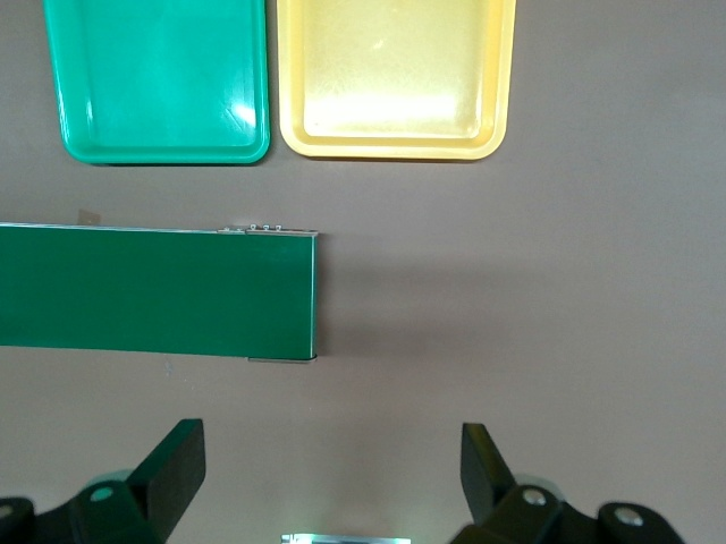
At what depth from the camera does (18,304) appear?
52.0 cm

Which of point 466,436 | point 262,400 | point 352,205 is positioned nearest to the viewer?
point 466,436

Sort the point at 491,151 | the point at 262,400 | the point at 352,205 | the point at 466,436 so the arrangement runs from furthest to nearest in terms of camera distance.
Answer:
the point at 262,400
the point at 352,205
the point at 491,151
the point at 466,436

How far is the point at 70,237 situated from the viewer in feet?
1.654

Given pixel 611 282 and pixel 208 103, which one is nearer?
pixel 208 103

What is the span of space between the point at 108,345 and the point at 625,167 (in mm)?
672

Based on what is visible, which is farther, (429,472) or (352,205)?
(429,472)

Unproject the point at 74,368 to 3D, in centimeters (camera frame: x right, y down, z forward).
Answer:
(-41.1, 13.4, 61.3)

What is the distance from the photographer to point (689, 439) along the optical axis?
615 millimetres

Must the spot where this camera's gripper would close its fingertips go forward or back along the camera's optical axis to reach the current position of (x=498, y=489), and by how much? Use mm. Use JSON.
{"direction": "back", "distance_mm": 51}

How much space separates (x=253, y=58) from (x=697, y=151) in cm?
55.3

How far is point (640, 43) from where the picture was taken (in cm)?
51.2

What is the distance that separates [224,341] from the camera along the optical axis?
1.725 ft

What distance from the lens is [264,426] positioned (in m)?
0.625

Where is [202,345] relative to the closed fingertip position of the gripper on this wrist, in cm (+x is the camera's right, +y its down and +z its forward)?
(-18.6, 2.6, 36.3)

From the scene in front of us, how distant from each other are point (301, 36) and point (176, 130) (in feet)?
0.630

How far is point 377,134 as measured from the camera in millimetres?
542

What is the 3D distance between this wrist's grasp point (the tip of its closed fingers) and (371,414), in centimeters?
47.4

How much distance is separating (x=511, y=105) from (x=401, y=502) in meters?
0.569

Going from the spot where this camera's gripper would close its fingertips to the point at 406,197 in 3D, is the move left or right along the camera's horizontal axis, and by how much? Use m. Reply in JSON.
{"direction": "right", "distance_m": 0.062}

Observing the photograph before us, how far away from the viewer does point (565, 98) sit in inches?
20.71

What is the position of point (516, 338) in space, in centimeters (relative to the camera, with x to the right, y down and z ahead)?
(20.3, 8.7, 59.0)

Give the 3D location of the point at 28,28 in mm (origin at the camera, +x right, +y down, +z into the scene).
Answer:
(-404, -295, 524)

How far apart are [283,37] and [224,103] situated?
10.6cm

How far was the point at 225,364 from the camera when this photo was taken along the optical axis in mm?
607

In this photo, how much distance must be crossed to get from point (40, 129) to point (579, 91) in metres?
0.669
